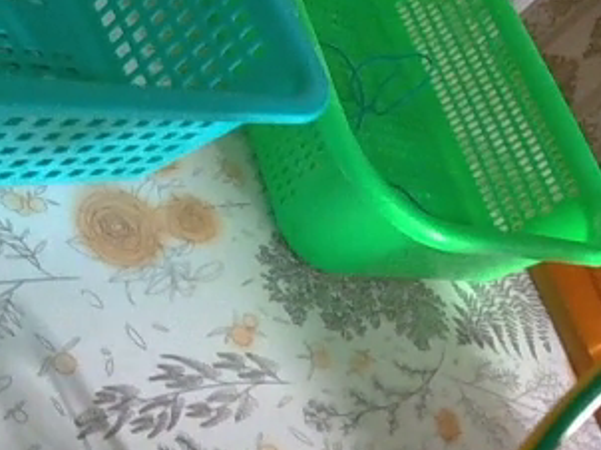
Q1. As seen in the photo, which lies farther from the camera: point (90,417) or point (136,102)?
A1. My answer is point (90,417).

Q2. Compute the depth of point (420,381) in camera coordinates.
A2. About 0.451 m.

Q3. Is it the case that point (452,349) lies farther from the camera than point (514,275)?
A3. No.

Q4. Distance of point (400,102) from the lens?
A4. Approximately 0.609 m.

